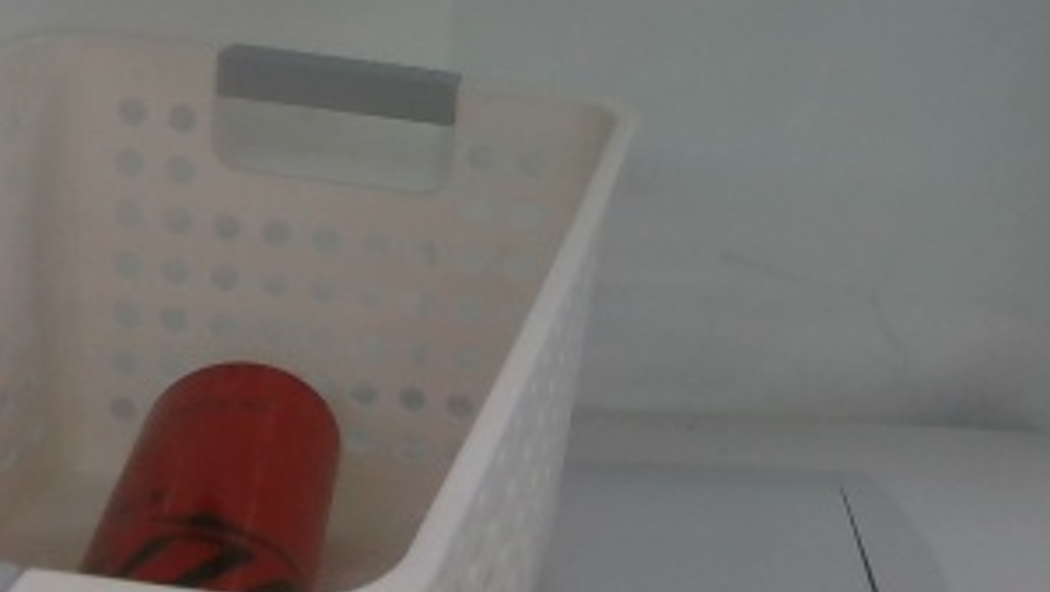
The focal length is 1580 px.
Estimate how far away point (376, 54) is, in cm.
52.3
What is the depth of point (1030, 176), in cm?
57.3
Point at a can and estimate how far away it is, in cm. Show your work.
Pixel: (218, 478)
Endpoints: (128, 459), (331, 499)
Size in the image = sqrt((331 - 128)**2 + (499 - 459)**2) = 207 px
True size ~ 5.3 cm
Distance = focal length * true size / size in the image = 1580 * 5.3 / 207 = 40.5 cm
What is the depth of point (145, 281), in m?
0.474
